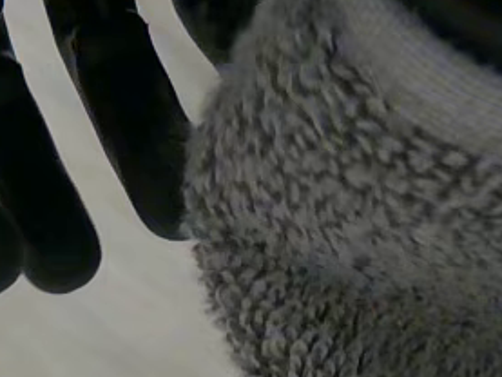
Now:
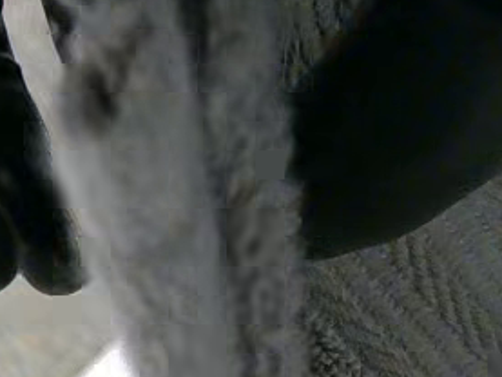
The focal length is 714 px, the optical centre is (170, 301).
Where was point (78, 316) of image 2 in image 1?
out of view
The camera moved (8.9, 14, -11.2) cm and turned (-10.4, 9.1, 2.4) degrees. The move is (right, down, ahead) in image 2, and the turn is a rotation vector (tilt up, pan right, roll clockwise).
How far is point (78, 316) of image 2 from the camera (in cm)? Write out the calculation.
Same point in image 1: out of view, so can't triangulate
Estimated depth ≈ 71.1 cm
